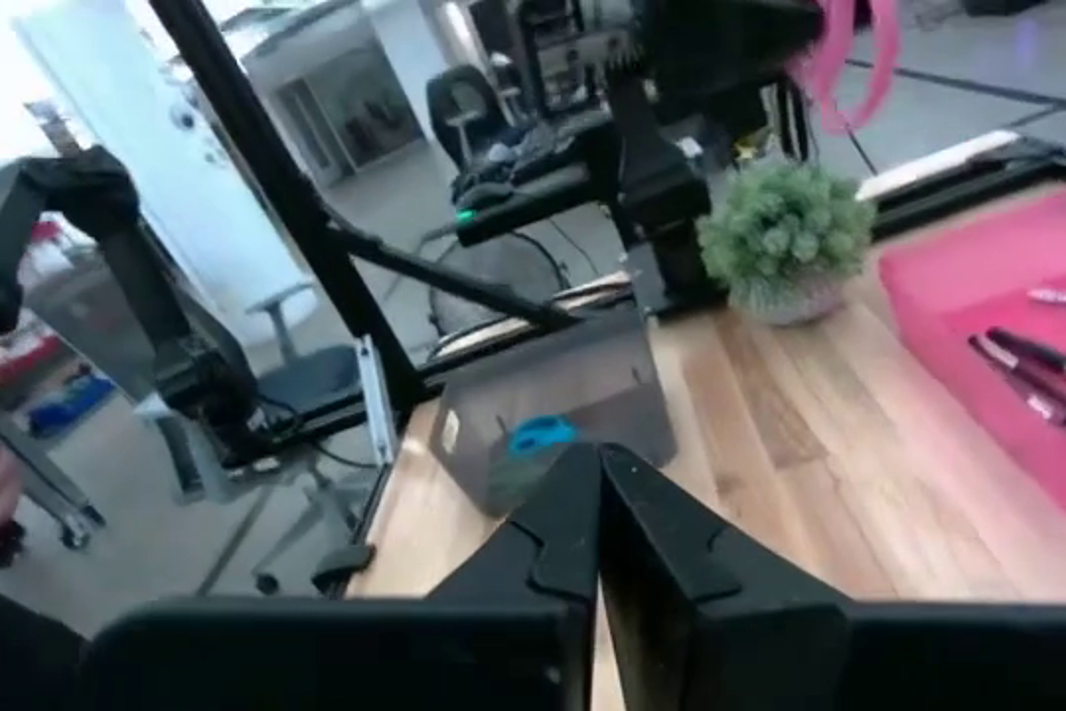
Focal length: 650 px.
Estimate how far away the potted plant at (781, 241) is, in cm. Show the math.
Physical size ≈ 12.9 cm
Endpoints: (744, 306), (823, 172)
Apparent size = √((823 − 744)² + (306 − 172)²) = 156 px
Distance from the camera = focal length × physical size / apparent size = 650 × 12.9 / 156 = 53.8 cm
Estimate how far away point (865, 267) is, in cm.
64.3
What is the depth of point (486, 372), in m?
0.64
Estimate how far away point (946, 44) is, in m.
4.31
